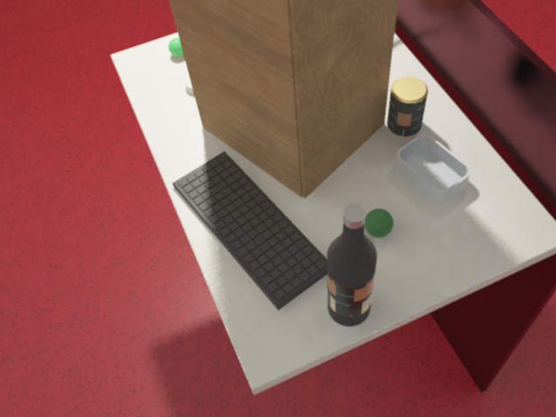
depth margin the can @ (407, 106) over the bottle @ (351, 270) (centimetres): 30.8
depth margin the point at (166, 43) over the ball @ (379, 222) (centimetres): 39.4
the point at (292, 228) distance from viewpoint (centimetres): 114.6
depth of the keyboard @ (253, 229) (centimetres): 115.1
